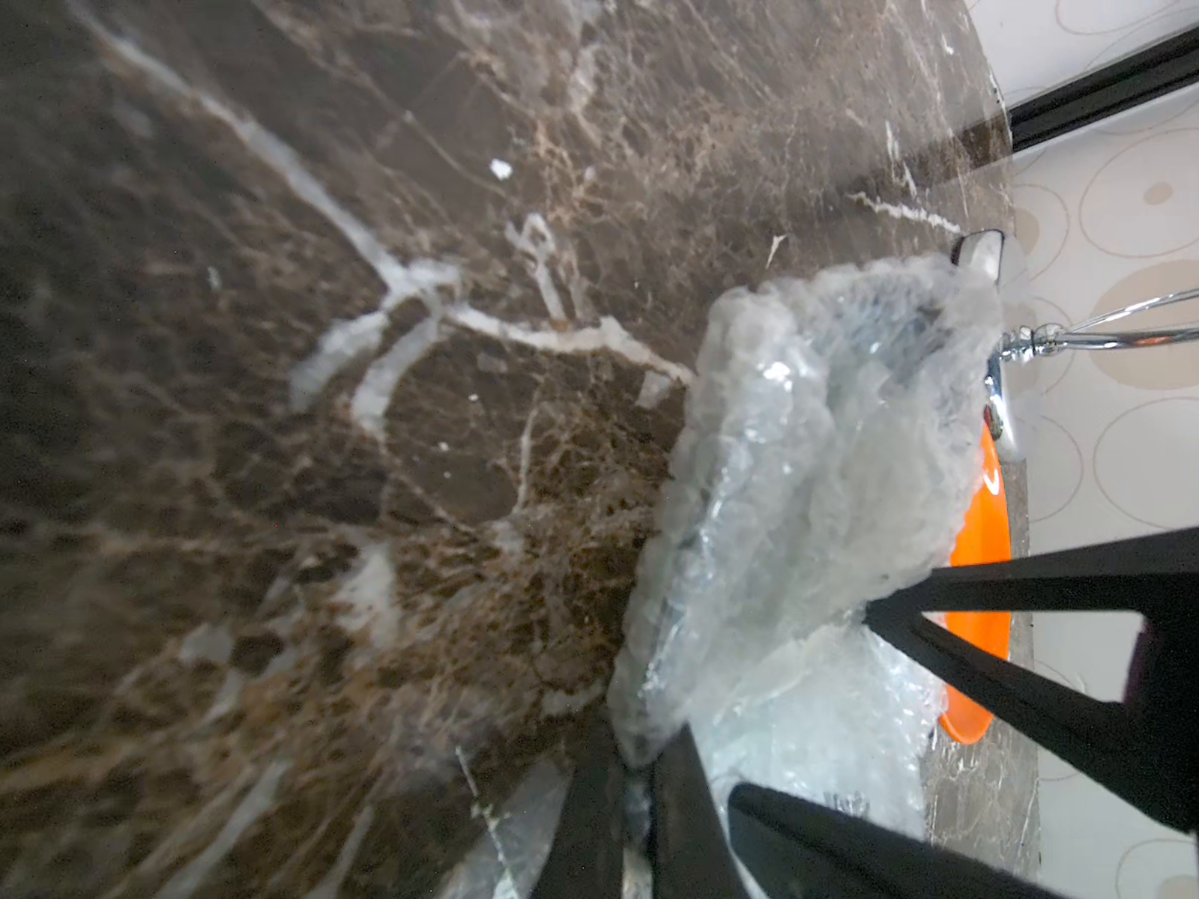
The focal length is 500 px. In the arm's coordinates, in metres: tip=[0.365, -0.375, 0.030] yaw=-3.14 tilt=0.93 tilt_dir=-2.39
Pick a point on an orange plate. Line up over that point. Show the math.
Orange plate: at (985, 541)
Spot straight below the gripper: (582, 711)
Offset right in the image ≈ 0.273 m
Offset up in the image ≈ 0.023 m
Image right, in the arm's axes = (cos(yaw), sin(yaw)) = (cos(-3.14), sin(-3.14)) = (-1.000, -0.002)
Image up, in the arm's axes = (-sin(yaw), cos(yaw)) = (0.002, -1.000)
Move = offset right × image right + offset up × image up = 0.273 × (-1.000, -0.002) + 0.023 × (0.002, -1.000) = (-0.273, -0.024) m
New position = tip + move = (0.365, -0.375) + (-0.273, -0.024) = (0.092, -0.399) m
Distance to move = √((-0.273)² + (-0.024)²) = 0.274 m
Already lined up (within 0.02 m)? 0.274 ≥ 0.02, so no
